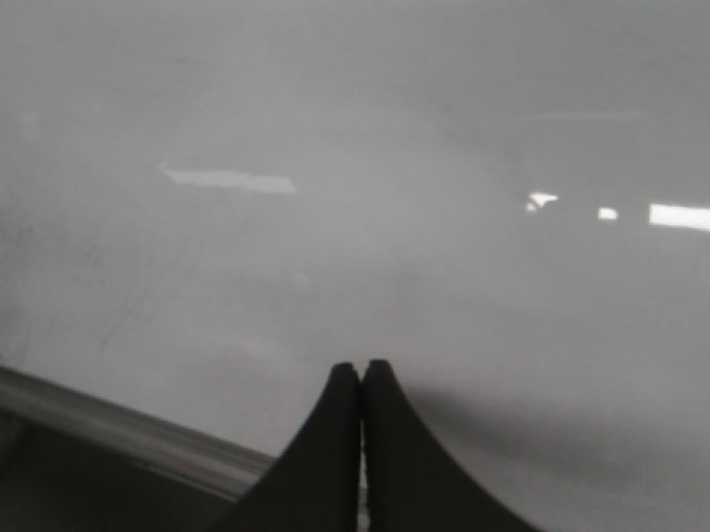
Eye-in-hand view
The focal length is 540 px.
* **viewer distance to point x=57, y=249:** 0.231 m
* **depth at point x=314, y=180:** 0.180 m
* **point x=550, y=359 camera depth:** 0.162 m
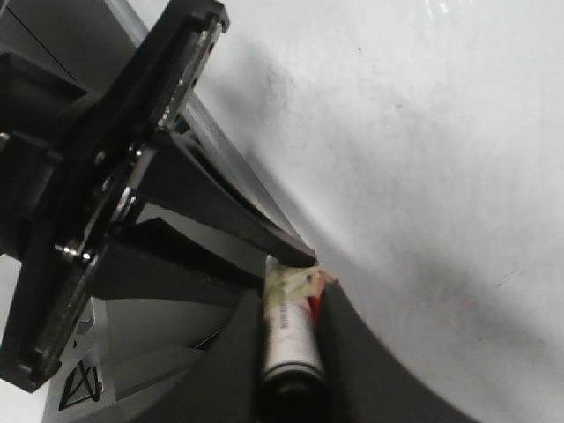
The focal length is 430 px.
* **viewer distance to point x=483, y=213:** 0.170 m
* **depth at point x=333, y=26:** 0.202 m
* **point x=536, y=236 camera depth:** 0.158 m
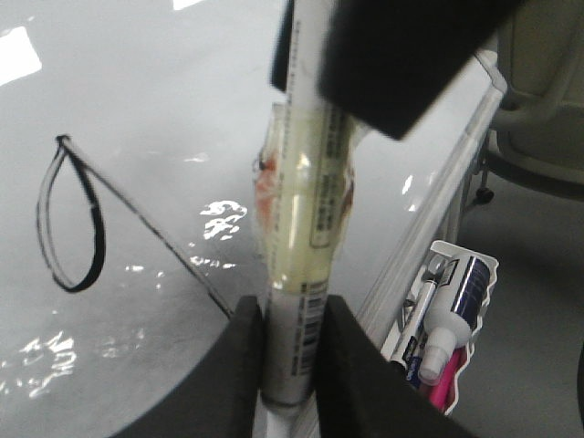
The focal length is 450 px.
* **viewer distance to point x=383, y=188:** 0.303 m
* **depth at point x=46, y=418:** 0.142 m
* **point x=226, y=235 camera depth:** 0.209 m
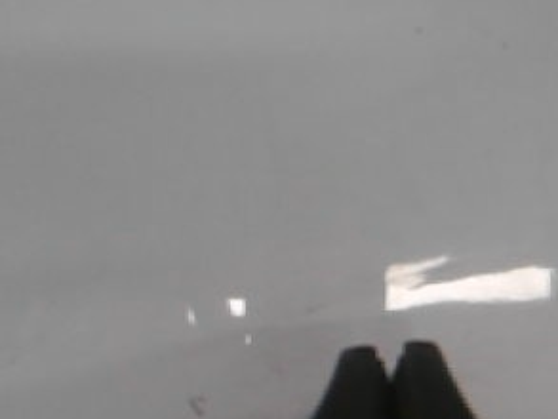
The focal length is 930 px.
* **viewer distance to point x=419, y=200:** 0.159 m
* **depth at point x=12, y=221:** 0.162 m
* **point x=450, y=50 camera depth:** 0.157 m
